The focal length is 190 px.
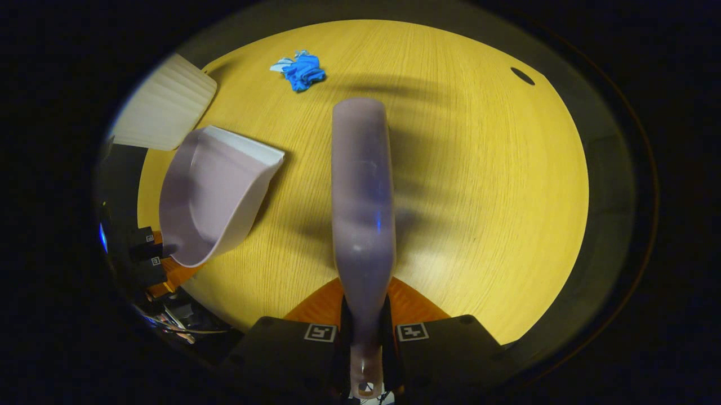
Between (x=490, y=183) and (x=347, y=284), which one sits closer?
(x=347, y=284)

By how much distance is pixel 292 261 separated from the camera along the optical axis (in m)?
0.17

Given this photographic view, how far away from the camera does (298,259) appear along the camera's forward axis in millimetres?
169

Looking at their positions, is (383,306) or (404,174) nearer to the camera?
(383,306)

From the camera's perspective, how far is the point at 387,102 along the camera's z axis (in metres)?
0.16

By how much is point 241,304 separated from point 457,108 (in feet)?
1.30

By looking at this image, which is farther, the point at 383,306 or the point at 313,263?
the point at 313,263

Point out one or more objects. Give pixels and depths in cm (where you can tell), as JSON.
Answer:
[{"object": "small lilac broom", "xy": [362, 197]}, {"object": "bin", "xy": [164, 116]}, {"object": "scrap", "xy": [301, 71]}, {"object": "wooden desktop", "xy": [479, 185], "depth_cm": 14.5}, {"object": "dustpan", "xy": [211, 197], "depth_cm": 18.8}]

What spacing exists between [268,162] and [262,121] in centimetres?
7.0

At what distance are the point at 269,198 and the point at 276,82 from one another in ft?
0.65

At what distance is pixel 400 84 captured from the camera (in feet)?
0.52

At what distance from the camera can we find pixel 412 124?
154 millimetres

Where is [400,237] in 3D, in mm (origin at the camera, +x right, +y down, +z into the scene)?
(34, 31, 154)

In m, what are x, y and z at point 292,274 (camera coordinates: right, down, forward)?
(-0.074, 0.082, 0.170)

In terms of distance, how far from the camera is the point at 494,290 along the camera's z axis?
14.0 centimetres

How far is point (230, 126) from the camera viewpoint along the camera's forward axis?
185mm

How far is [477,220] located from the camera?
0.14 m

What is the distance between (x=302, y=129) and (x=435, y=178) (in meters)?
0.15
